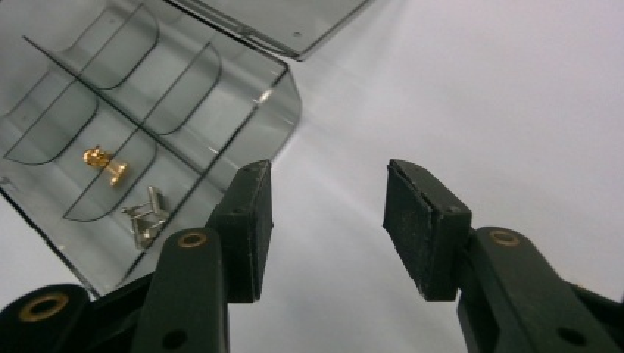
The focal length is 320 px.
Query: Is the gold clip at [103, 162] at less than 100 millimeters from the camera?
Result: No
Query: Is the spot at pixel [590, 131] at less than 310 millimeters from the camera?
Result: Yes
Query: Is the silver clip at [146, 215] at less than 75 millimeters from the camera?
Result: No
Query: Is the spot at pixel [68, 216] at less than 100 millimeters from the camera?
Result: No
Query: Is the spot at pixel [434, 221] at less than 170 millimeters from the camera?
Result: Yes
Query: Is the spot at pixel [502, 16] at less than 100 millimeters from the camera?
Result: No
